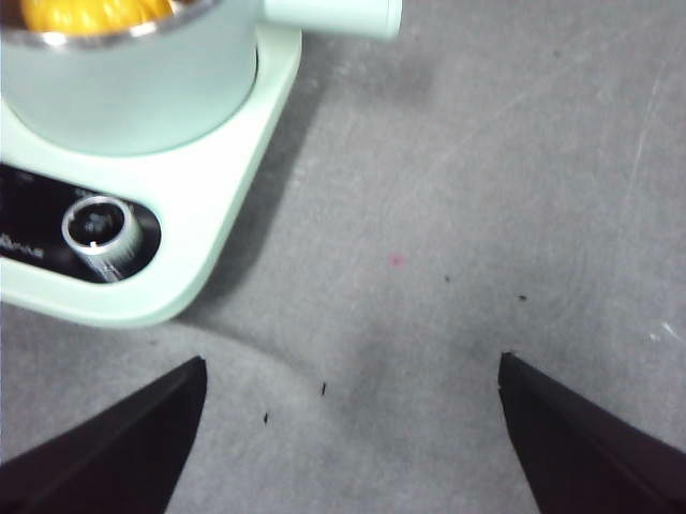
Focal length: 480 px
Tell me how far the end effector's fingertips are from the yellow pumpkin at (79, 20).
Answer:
The gap from the gripper tips to the yellow pumpkin at (79, 20) is around 0.249m.
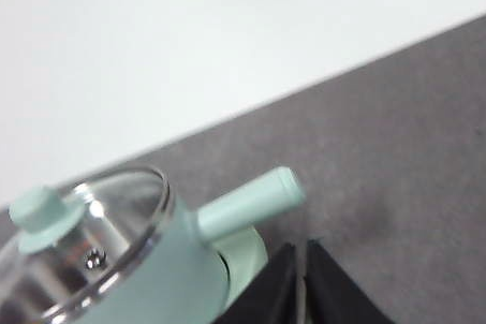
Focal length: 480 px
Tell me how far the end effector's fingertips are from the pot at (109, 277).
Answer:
The gap from the gripper tips to the pot at (109, 277) is around 0.199m.
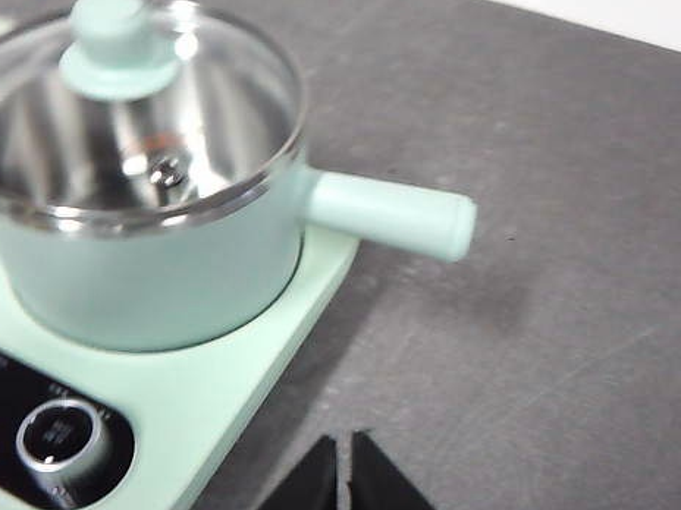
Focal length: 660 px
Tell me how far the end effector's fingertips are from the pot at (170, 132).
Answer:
The gap from the gripper tips to the pot at (170, 132) is around 0.224m.
